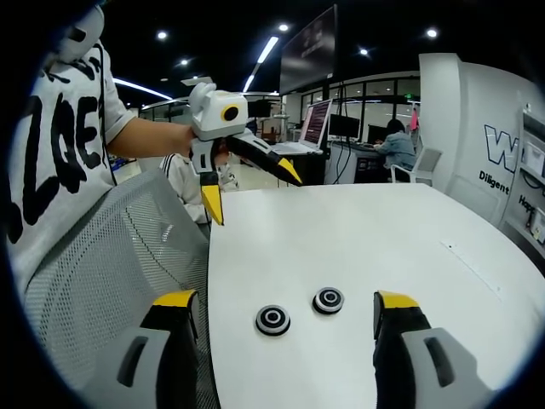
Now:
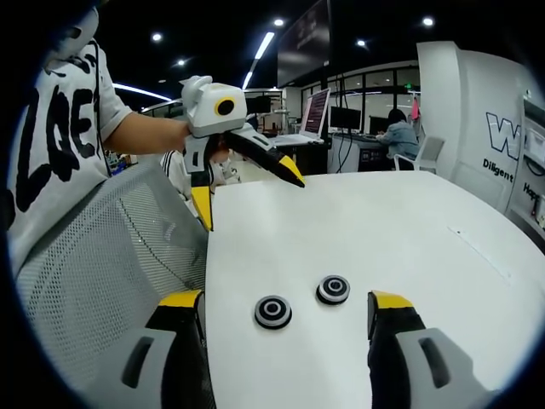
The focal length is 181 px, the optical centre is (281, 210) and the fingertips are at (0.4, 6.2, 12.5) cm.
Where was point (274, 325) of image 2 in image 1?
[274, 332]
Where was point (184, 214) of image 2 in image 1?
[183, 218]
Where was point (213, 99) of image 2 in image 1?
[219, 106]
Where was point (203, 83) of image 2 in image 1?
[210, 90]
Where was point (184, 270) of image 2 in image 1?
[185, 275]
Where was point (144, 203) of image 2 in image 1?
[147, 209]
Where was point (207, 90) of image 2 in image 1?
[214, 97]
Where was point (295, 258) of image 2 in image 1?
[293, 269]
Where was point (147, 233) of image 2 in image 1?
[150, 238]
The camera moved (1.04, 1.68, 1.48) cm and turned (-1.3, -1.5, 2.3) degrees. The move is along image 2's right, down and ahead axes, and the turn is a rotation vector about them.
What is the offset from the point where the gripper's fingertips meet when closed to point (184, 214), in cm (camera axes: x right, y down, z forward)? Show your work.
In image 1: (183, 218)
Lens distortion: too large to triangulate
Estimated depth ≈ 30.5 cm
Right of the camera ≈ -18.2 cm
Down from the camera ≈ 0.8 cm
Offset = (right, down, depth) - fingertips = (-18.2, 0.8, 30.5) - (0.4, 6.2, 12.5) = (-18.6, -5.4, 18.0) cm
Would closing now pinch that exact spot? no
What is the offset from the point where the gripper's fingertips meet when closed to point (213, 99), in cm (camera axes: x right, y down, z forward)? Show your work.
In image 1: (219, 106)
Lens distortion: too large to triangulate
Estimated depth ≈ 17.2 cm
Right of the camera ≈ -7.9 cm
Down from the camera ≈ -13.0 cm
Offset = (right, down, depth) - fingertips = (-7.9, -13.0, 17.2) - (0.4, 6.2, 12.5) = (-8.3, -19.2, 4.7) cm
Would closing now pinch that exact spot? no
